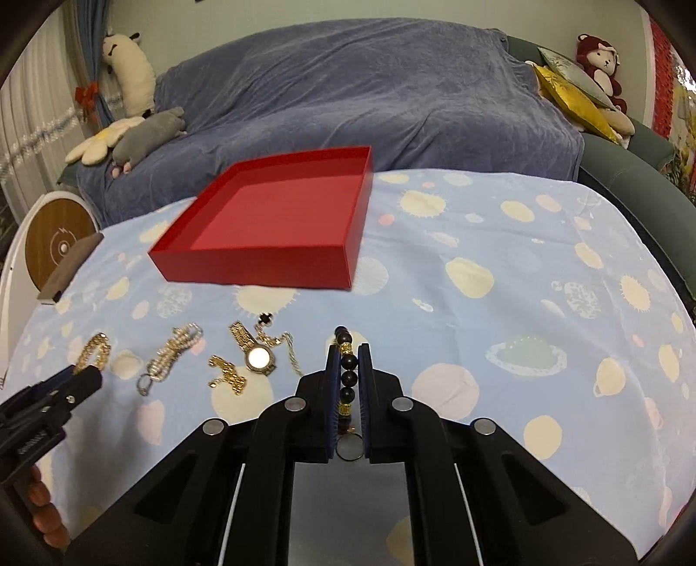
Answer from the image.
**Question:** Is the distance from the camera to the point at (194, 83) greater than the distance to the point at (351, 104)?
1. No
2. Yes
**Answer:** 2

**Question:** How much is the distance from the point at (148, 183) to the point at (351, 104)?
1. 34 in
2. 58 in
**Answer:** 1

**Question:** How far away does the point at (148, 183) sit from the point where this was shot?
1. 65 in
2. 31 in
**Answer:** 2

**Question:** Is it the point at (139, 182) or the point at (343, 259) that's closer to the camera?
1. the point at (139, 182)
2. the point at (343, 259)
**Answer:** 2

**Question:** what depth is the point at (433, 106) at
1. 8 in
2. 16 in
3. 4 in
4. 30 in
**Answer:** 4

